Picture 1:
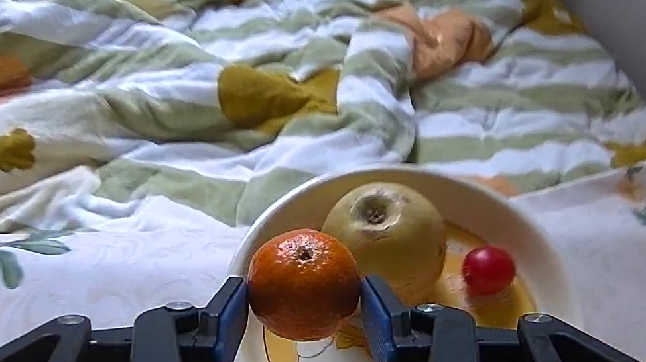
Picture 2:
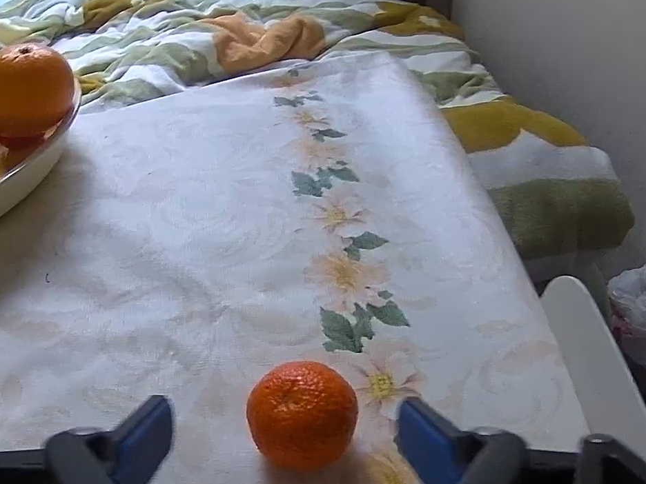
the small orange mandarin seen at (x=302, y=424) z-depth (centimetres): 15.0
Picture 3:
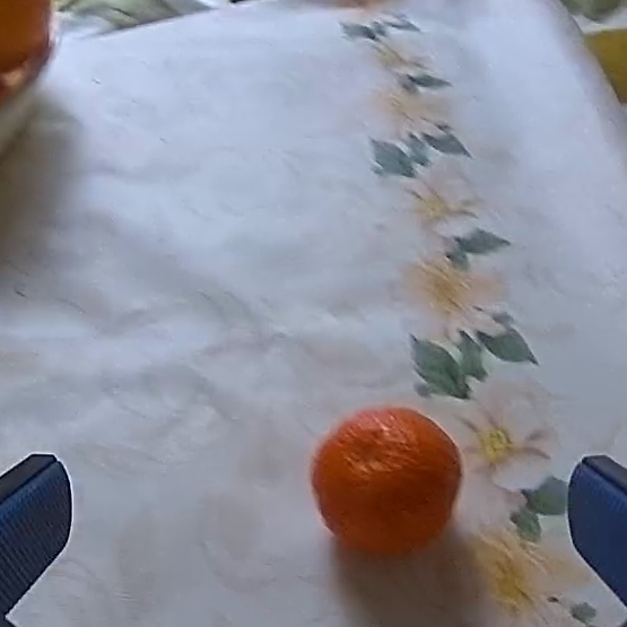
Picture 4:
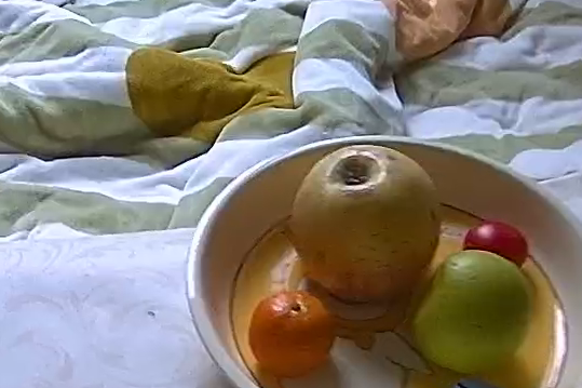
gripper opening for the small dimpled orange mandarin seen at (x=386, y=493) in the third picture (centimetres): 3.5
